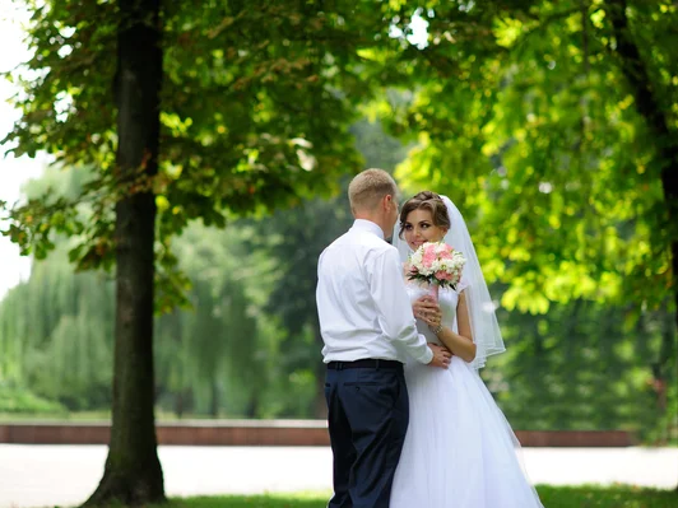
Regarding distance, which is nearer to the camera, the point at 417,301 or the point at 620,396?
the point at 417,301

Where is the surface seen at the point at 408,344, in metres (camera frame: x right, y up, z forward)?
(0.35, -0.46, 11.04)

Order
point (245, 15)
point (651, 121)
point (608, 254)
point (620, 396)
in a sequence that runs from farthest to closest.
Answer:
1. point (620, 396)
2. point (608, 254)
3. point (651, 121)
4. point (245, 15)

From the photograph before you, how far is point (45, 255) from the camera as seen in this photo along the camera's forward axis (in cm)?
2344

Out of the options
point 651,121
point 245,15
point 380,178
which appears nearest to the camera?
point 380,178

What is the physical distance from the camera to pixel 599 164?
34.2m

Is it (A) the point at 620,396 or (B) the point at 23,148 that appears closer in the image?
(B) the point at 23,148

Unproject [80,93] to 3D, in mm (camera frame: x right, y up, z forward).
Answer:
(-2944, 1832, 24642)

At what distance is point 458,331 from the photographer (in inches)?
484

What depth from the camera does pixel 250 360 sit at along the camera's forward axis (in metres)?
74.3

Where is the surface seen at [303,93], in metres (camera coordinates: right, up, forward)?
(-0.41, 1.87, 25.11)

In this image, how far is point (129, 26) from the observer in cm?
2170

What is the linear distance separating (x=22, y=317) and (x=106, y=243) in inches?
1596

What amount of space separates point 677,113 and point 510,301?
869cm

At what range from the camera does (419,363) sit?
40.2 ft

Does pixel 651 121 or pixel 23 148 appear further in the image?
pixel 651 121

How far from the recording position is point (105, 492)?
21.5 m

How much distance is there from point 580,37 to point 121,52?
5900 mm

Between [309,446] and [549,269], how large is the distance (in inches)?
791

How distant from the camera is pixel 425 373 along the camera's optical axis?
12187mm

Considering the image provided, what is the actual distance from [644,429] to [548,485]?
31.1 m

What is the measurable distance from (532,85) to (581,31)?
544 cm

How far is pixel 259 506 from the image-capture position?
23.0 meters
